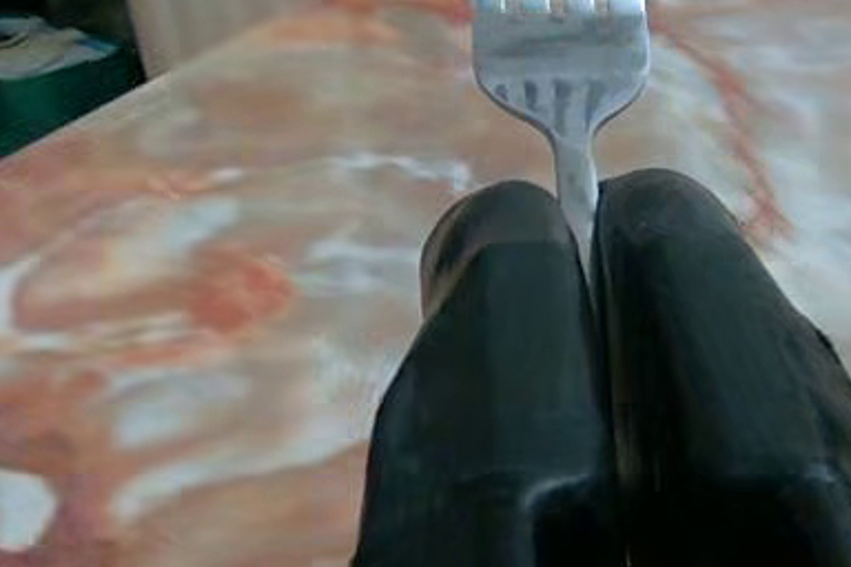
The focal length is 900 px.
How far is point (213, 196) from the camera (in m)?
0.369
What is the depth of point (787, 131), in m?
0.405
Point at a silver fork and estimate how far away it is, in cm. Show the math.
Position in the image: (566, 69)
Edges: (475, 21), (646, 16)
Apparent span = √((646 - 475)² + (21 - 16)²) = 171 px
Real span ≈ 2.4 cm
Depth = focal length · real span / apparent span = 900 · 2.4 / 171 = 12.6 cm
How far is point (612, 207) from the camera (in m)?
0.097
